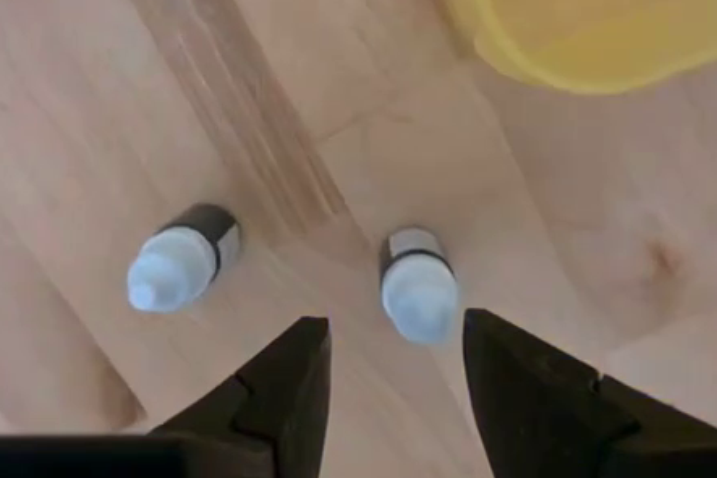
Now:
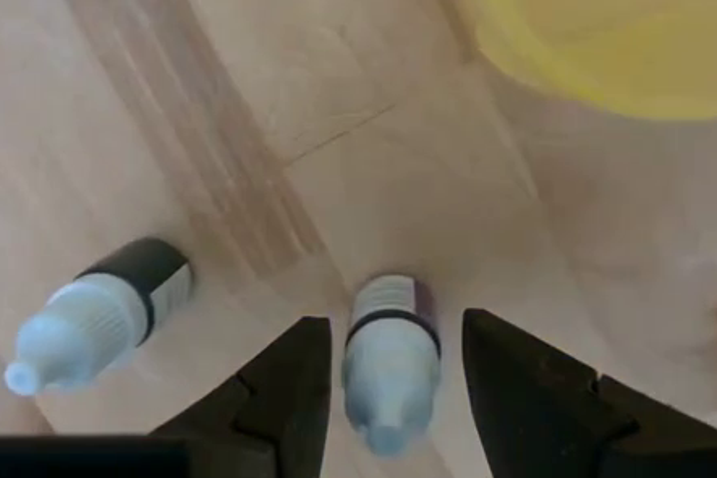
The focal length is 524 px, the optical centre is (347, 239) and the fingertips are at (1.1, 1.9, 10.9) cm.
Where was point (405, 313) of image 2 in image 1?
[426, 251]
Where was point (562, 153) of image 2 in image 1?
[533, 128]
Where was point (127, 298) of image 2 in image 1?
[203, 246]
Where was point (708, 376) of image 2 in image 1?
[648, 304]
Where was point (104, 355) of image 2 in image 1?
[194, 286]
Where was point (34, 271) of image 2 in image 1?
[106, 235]
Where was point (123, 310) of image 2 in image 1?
[202, 254]
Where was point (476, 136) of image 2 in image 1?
[468, 117]
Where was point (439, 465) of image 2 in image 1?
[438, 377]
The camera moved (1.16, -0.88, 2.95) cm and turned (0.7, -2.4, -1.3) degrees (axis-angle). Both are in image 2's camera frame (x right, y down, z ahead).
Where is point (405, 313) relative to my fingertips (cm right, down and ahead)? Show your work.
In image 1: (426, 251)
Lens distortion: small
Corrected for the turn = (426, 251) rotated by (-0.7, 2.4, 1.3) degrees = (448, 260)
Shift in y = 260 − 313 = -53 px
Pixels from centre = 260 − 239 = 21 px
Depth = (focal length × move down − pixels from centre × move ahead) / shift = (524 × (-0.88) − 21 × 2.95) / (-53) = (-461.12 − 61.95) / (-53) = -523.07 / (-53) = 9.9 cm
Right of the camera = (x − centre x) × depth / focal length = (405 − 347) × 9.9 / 524 = 1.1 cm
Down from the camera = (y − centre y) × depth / focal length = (313 − 239) × 9.9 / 524 = 1.4 cm
Offset = (right, down, depth) − fingertips = (1.1, 1.4, 9.9) − (1.1, 1.9, 10.9) = (0.0, -0.5, -1.0) cm
If I closed now, would that point be between the fingertips? yes
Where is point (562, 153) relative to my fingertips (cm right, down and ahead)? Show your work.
In image 1: (533, 128)
Lens distortion: small
Corrected for the turn = (533, 128) rotated by (-0.7, 2.4, 1.3) degrees = (560, 137)
Shift in y = 137 − 153 = -16 px
Pixels from centre = 137 − 239 = -102 px
Depth = (focal length × move down − pixels from centre × move ahead) / shift = (524 × (-0.88) − (-102) × 2.95) / (-16) = (-461.12 − (-300.9)) / (-16) = -160.22 / (-16) = 10.0 cm
Right of the camera = (x − centre x) × depth / focal length = (562 − 347) × 10.0 / 524 = 4.1 cm
Down from the camera = (y − centre y) × depth / focal length = (153 − 239) × 10.0 / 524 = -1.6 cm
Offset = (right, down, depth) − fingertips = (4.1, -1.6, 10.0) − (1.1, 1.9, 10.9) = (3.0, -3.5, -0.9) cm
If I closed now, would that point be between the fingertips? no
